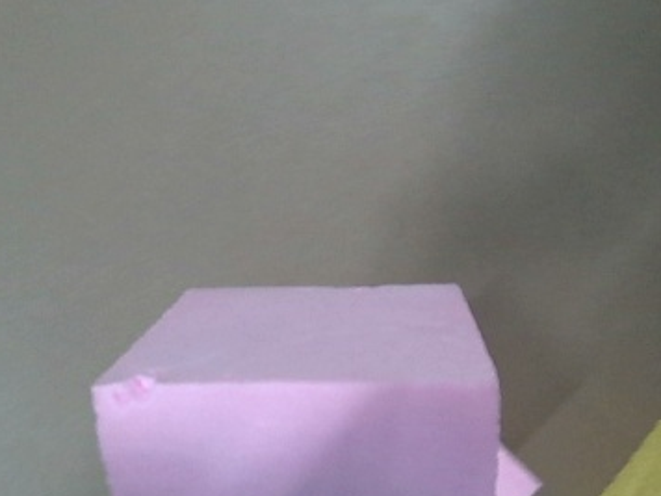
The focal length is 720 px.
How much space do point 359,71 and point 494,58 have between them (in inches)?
2.22

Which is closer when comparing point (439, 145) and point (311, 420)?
point (311, 420)

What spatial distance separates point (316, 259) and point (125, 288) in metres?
0.078

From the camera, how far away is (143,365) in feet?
0.385

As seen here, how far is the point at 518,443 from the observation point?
302 mm

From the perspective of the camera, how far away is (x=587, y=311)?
0.301 m

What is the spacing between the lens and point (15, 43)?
0.949 feet

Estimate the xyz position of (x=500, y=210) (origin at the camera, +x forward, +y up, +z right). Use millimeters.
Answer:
(299, 15, 71)

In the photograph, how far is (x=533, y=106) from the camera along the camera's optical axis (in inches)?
11.77

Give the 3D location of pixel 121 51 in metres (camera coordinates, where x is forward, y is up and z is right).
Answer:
(0.291, 0.077, -0.081)

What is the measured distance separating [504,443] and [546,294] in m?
0.066

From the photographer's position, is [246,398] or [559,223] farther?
[559,223]

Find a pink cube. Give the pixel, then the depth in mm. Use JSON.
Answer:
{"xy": [299, 476], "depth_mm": 111}

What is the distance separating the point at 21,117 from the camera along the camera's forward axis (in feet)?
0.951

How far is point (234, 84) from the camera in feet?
0.962

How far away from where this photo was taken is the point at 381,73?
296mm

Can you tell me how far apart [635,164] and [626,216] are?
22 millimetres

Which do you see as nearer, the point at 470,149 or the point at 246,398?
the point at 246,398
